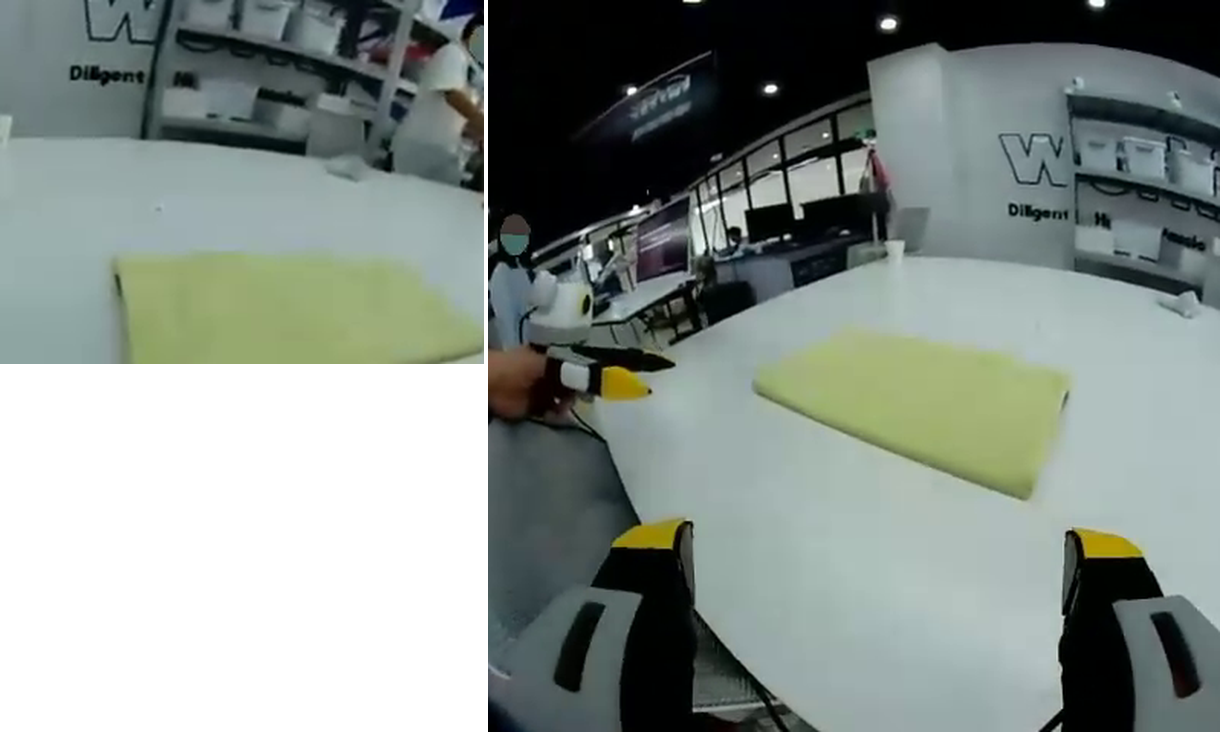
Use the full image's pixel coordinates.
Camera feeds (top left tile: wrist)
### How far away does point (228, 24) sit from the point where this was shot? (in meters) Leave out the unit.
2.207

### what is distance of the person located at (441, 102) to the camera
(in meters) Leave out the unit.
1.554

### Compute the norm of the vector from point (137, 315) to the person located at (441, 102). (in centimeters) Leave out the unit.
165.3

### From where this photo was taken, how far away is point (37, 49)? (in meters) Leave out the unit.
2.259

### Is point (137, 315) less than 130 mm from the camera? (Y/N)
N

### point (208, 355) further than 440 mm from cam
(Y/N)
N

